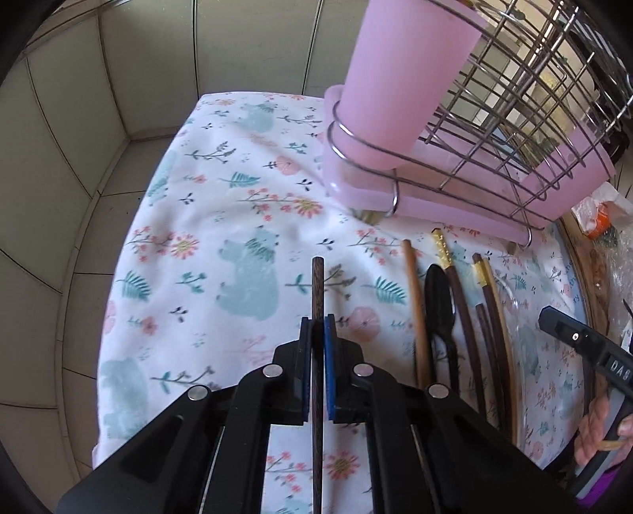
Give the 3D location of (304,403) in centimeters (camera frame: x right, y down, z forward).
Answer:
(-0.5, 4.8, 7.1)

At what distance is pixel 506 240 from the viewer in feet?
0.713

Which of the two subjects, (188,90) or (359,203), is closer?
(359,203)

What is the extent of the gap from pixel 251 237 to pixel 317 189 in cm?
6.5

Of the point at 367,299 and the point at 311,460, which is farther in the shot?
the point at 367,299

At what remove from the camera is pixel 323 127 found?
22.5 cm

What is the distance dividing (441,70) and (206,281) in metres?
0.181

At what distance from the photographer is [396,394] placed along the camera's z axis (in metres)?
0.066

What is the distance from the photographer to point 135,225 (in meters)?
0.143

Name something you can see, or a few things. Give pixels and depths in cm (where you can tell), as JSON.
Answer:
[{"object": "dark wooden chopstick", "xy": [317, 292], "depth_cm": 13.5}, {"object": "black spoon", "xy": [437, 292], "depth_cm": 15.5}, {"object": "pink cup", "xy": [400, 82], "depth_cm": 9.6}, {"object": "floral cloth", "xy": [222, 221], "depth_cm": 16.2}, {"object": "wire dish rack", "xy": [514, 118]}]

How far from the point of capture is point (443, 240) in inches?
7.31

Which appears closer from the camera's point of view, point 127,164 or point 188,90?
point 188,90

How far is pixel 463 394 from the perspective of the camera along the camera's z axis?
13.7 cm

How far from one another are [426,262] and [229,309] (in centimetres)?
14.6

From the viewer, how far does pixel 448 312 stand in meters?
0.152

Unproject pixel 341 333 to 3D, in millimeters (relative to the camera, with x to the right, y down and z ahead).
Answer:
(14, 44, 145)

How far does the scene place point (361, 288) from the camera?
0.527 feet

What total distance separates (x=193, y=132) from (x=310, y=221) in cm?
14.8
